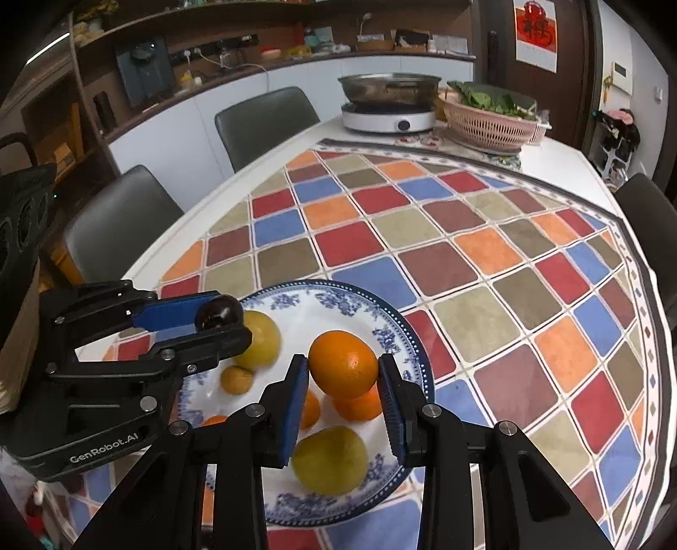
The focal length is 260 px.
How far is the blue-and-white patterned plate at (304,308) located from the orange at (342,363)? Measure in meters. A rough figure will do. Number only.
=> 0.14
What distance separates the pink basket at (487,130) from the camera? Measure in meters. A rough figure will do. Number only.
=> 0.39
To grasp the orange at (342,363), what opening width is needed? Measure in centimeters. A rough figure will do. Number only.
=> 3
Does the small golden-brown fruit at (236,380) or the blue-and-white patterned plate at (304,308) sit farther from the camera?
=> blue-and-white patterned plate
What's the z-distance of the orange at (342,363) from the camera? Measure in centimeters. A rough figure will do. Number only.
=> 11
